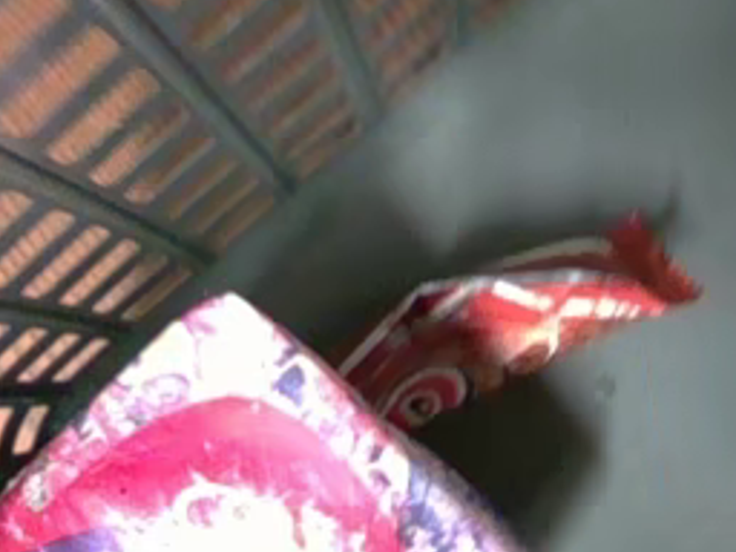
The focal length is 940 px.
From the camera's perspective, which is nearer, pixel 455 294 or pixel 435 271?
pixel 455 294

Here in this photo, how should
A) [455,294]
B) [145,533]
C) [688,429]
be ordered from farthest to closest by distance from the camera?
1. [688,429]
2. [455,294]
3. [145,533]

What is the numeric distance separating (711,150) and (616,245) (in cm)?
4.4

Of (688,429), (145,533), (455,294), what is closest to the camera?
(145,533)

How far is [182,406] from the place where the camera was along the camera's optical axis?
0.726 feet

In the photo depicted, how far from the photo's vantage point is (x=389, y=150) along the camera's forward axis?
12.43 inches

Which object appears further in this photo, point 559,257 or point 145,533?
point 559,257

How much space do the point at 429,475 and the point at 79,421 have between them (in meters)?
0.087

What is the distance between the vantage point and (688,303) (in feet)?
1.020

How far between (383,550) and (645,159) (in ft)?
0.539

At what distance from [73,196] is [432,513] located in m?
0.113

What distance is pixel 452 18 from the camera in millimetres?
274

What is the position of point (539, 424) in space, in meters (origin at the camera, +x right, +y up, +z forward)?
(0.055, -0.049, 0.313)

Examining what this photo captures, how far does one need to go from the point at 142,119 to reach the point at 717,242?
202 mm

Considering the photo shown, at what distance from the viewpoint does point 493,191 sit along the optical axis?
1.043ft

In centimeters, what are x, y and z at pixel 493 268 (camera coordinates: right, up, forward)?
(3.8, 0.2, 29.9)

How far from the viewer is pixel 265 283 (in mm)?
318

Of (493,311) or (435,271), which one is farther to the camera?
(435,271)

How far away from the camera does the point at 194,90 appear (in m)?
0.194

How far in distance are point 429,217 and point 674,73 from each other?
0.092 meters

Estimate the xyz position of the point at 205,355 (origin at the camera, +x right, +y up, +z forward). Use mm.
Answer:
(-40, -19, 226)

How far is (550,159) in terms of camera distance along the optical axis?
317 mm

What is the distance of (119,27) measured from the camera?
15.4 centimetres
